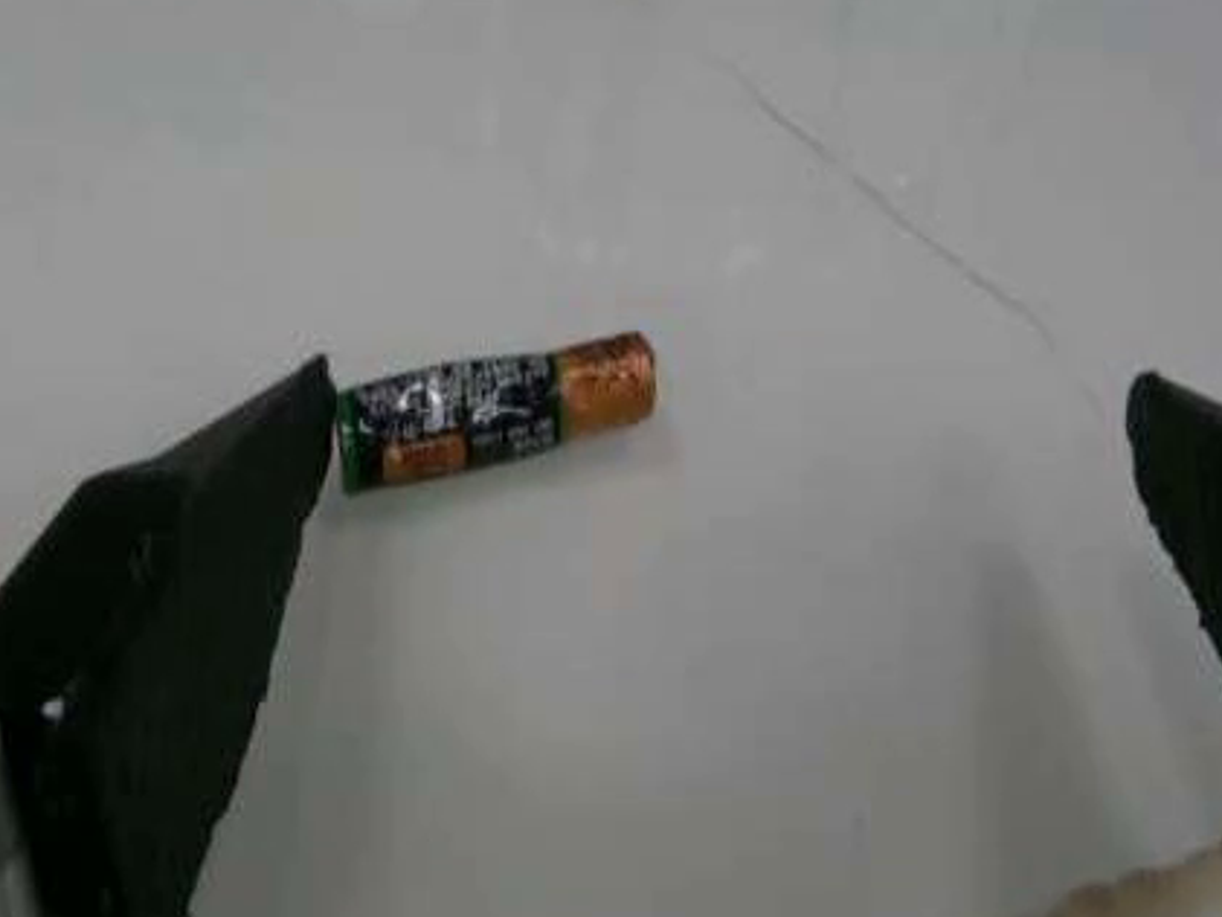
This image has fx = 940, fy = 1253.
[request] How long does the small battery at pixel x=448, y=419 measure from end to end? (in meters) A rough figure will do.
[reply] 0.04 meters
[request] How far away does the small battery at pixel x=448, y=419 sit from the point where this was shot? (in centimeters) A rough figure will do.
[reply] 12 centimeters
